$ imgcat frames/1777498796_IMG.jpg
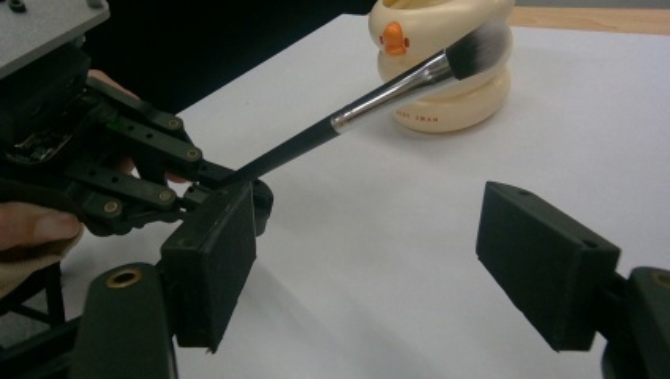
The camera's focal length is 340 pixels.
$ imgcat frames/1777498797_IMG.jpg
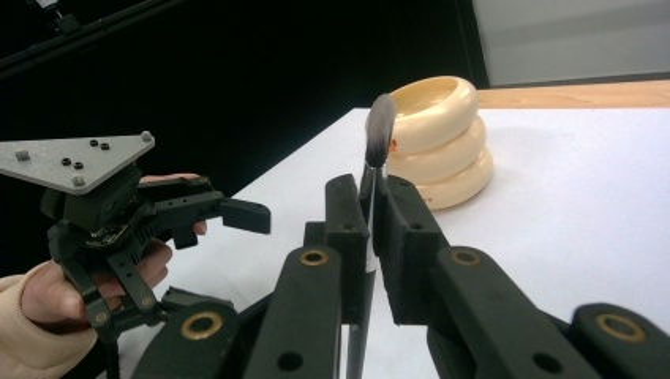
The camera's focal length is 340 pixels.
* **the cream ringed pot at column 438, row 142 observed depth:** 11.0 inches.
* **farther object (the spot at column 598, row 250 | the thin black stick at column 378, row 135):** The spot at column 598, row 250.
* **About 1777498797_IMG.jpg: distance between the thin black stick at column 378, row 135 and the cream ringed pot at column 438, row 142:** 8.0 inches.
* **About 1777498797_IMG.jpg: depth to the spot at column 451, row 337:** 2.7 inches.
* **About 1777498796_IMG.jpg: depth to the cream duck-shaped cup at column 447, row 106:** 10.1 inches.
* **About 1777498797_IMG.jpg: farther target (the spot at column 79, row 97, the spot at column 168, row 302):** The spot at column 79, row 97.
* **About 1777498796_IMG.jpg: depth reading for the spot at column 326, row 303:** 8.1 inches.
